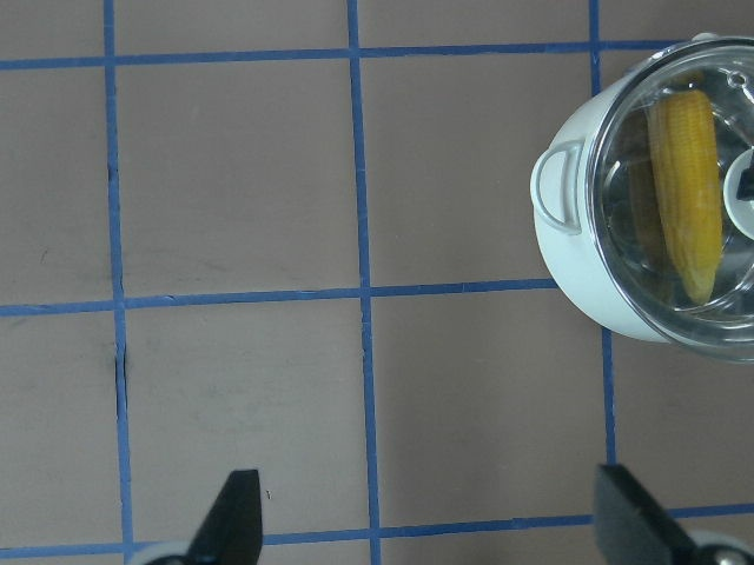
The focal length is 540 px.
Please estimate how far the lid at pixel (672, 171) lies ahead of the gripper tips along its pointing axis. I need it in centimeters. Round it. Approximately 32 centimeters
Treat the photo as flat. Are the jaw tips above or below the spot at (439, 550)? Above
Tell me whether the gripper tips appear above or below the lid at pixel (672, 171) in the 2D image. Below
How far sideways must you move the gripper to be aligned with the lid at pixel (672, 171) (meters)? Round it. Right by 0.24 meters
